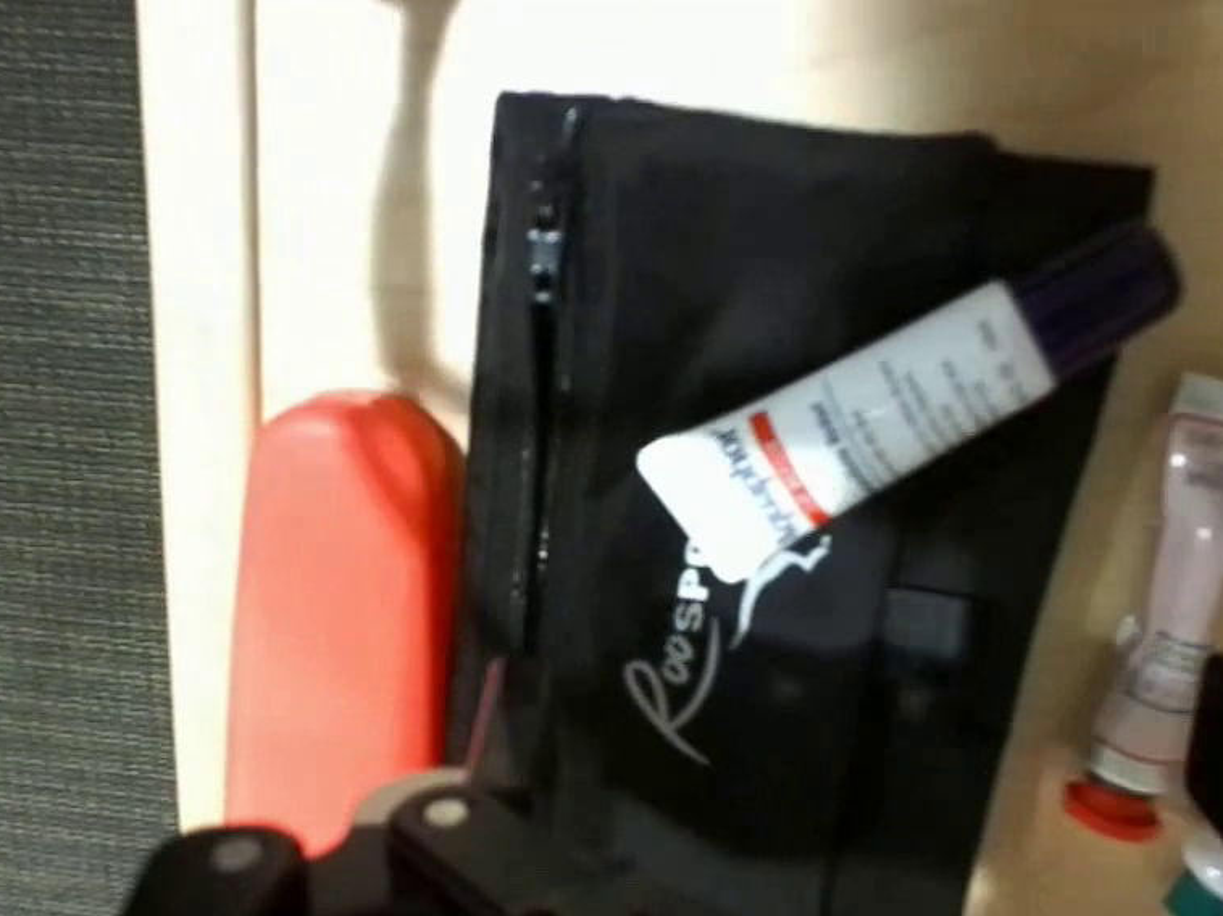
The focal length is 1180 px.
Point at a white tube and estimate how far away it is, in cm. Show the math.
Pixel: (846, 418)
Edge pixels: (677, 525), (1175, 287)
Size in pixels = √((1175 − 677)² + (525 − 287)²) = 552 px
Actual size ≈ 8.3 cm
Depth = focal length × actual size / size in pixels = 1180 × 8.3 / 552 = 17.7 cm
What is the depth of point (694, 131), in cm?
17.3
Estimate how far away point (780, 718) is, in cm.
21.1
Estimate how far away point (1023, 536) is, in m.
0.203
